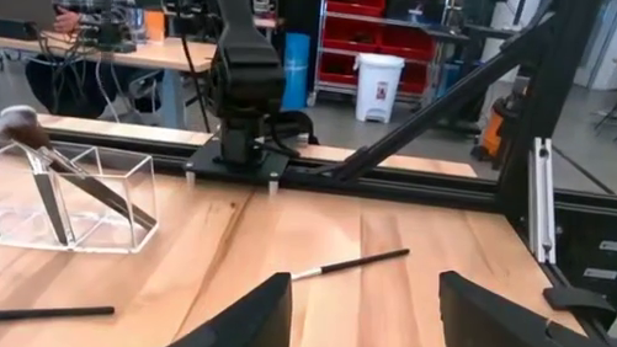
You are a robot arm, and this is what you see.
How far apart are the fingertips and the stick at pixel (336, 267) in m? Round it. 0.28m.
